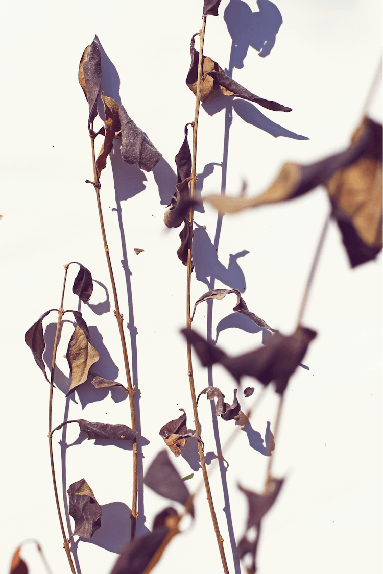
wondering how long the brittle leaf seen at x=91, y=76 is
In centimeters, please. A rough figure will do.
Answer: Looks like 4 cm.
How much length does the thin branch stem seen at x=121, y=335 have, in centimeters? A rough figure will do.
Answer: 19 cm.
Does a 3 cm opening suffice to grasp the small leaf fragment seen at x=80, y=353 across its width?
Answer: Yes
Check the length of the small leaf fragment seen at x=80, y=353. In centimeters, please. A rough figure will do.
Answer: It's about 4 cm long.
